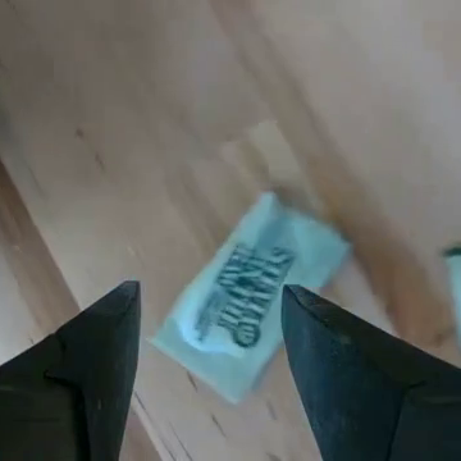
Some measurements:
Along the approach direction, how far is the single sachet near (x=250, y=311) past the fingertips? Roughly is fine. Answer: roughly 2 cm
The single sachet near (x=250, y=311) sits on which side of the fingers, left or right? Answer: right
